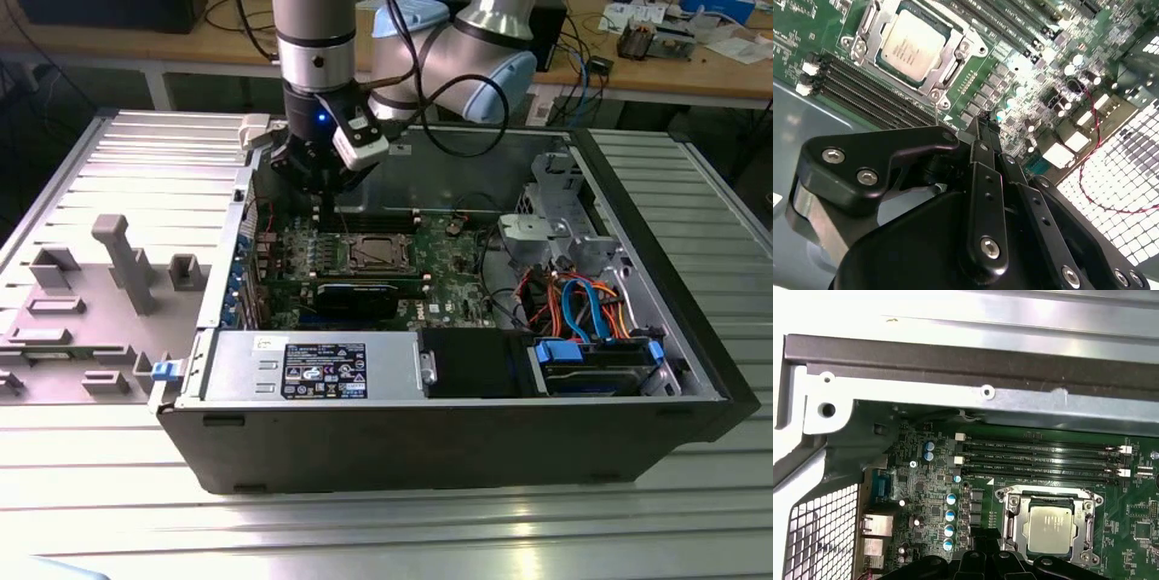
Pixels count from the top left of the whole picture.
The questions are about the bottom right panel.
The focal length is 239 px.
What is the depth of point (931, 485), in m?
0.221
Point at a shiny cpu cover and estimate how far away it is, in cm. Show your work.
Pixel: (1049, 530)
Endpoints: (1023, 528), (1075, 531)
Apparent size = sqrt((1075 - 1023)**2 + (531 - 528)**2) = 52 px
True size ~ 4.9 cm
Distance = focal length * true size / apparent size = 239 * 4.9 / 52 = 22.5 cm
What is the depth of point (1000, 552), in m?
0.111
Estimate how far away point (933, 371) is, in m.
0.074
